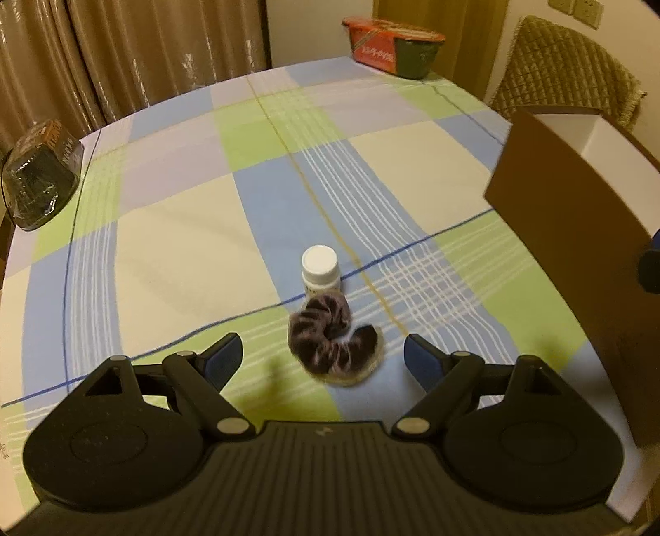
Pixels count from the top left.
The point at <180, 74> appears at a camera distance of 1.10 m.
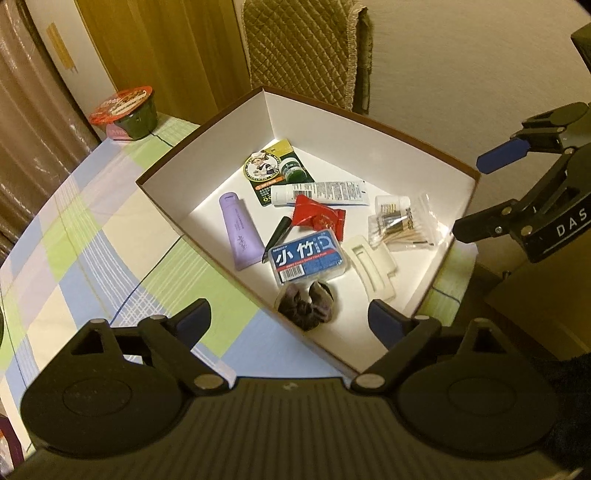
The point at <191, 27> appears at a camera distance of 0.64 m.
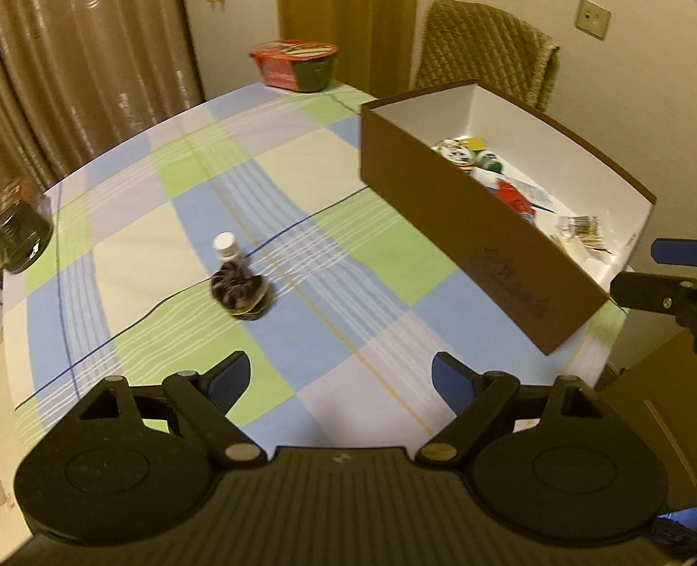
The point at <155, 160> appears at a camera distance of 0.50 m.
